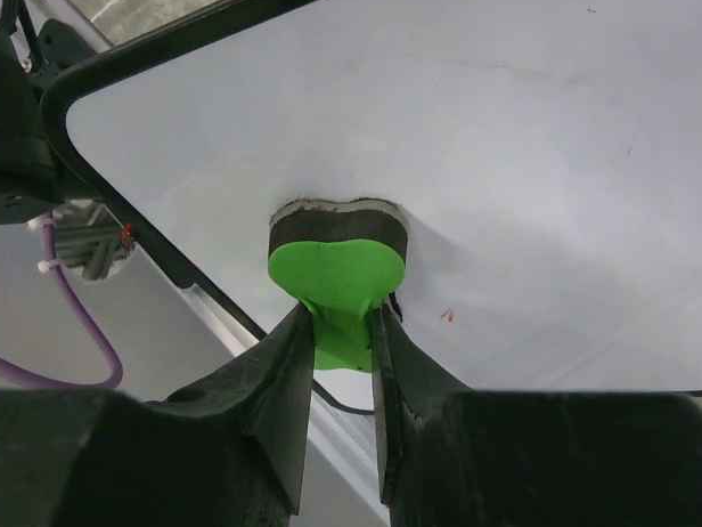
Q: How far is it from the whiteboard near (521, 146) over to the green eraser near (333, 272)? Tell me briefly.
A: Just about 5.9 cm.
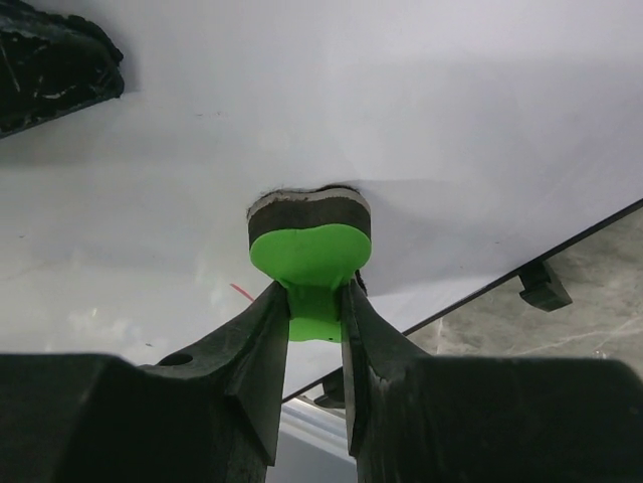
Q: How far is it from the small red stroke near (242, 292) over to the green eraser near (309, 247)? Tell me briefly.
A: Just about 6.0 cm.
